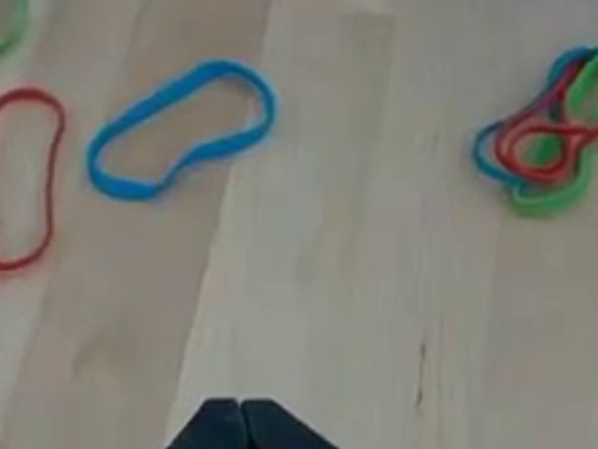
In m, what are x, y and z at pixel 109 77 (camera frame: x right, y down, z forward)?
(-0.070, -0.054, 0.321)

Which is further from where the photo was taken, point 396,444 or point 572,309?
point 572,309

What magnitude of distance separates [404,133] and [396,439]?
11.3 cm

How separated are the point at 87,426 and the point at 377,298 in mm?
102

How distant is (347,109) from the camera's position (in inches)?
12.92

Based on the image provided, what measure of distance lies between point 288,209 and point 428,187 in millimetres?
50

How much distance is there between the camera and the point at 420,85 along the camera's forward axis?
33.8 centimetres

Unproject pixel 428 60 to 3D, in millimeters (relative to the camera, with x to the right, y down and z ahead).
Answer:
(47, -60, 344)

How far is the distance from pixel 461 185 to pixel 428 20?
74 millimetres

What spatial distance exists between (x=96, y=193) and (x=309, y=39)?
104 mm

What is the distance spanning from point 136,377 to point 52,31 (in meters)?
0.142

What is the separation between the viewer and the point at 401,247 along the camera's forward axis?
30.4cm

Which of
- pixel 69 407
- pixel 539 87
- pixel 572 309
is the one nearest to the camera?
pixel 69 407

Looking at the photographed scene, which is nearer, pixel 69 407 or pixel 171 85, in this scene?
pixel 69 407

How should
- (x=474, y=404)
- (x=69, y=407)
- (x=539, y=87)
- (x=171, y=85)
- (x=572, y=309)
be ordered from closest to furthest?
(x=69, y=407) → (x=474, y=404) → (x=572, y=309) → (x=171, y=85) → (x=539, y=87)

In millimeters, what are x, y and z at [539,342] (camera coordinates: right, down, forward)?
(76, 38, 294)

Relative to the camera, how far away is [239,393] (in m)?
0.270

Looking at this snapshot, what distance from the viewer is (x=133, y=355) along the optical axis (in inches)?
10.66

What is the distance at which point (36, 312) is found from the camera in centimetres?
27.2

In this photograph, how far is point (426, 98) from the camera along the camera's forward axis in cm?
33.5

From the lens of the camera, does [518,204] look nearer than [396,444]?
No

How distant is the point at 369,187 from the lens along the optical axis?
0.313 m

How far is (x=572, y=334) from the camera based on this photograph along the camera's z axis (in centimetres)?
29.7
